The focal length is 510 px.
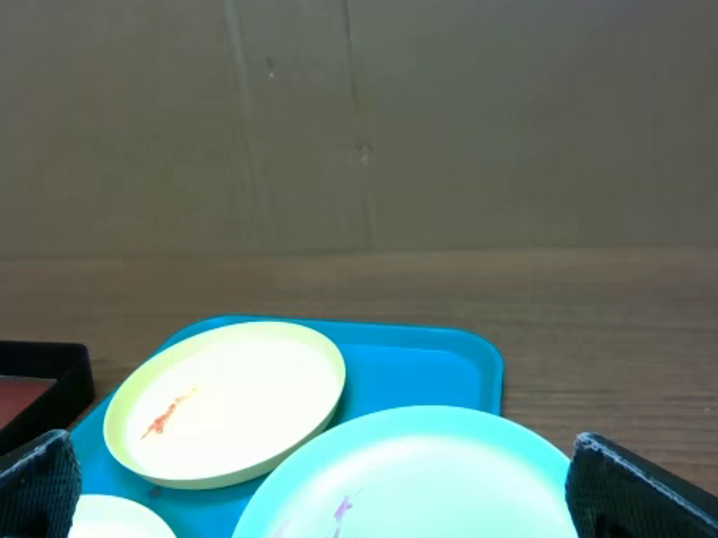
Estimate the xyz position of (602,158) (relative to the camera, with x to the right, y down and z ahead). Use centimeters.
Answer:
(24.9, -11.4, 54.7)

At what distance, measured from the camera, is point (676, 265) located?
1.706 feet

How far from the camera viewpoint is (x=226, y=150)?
644 millimetres

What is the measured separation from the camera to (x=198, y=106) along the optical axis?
62.9 cm

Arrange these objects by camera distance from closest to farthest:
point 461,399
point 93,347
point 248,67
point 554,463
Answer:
point 554,463 < point 461,399 < point 93,347 < point 248,67

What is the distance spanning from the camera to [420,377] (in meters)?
0.399

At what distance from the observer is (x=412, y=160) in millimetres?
593

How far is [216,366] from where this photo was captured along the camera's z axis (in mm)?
438

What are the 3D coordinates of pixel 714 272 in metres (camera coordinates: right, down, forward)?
(0.331, 0.003, 0.501)

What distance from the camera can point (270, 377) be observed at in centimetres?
41.8

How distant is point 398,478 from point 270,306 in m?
0.285

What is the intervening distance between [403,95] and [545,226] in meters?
0.215

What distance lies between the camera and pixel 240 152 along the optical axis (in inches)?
25.22

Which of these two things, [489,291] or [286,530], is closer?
[286,530]

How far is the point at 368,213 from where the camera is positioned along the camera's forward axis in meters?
0.632

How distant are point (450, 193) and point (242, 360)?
0.308 metres

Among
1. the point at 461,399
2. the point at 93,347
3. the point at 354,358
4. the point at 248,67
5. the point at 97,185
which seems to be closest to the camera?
the point at 461,399

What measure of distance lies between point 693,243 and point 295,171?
1.455ft

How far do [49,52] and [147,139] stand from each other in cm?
17.2

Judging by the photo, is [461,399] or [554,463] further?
[461,399]

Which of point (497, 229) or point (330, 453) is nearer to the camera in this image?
point (330, 453)

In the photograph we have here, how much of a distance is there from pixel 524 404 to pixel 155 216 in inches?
22.12

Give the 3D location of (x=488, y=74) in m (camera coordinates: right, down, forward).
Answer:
(0.132, -0.200, 0.539)
